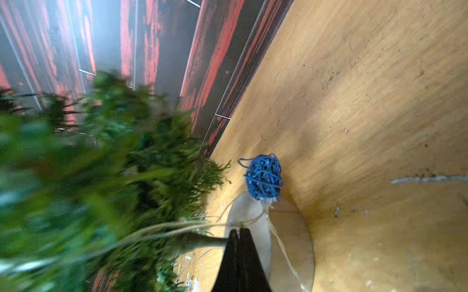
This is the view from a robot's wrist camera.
<question>Looking at the blue woven ball @ <264, 180>, how wide is it?</question>
<answer>around 35 mm</answer>
<question>What distance separates the blue woven ball @ <264, 180> from the camera?</question>
<answer>around 160 mm</answer>
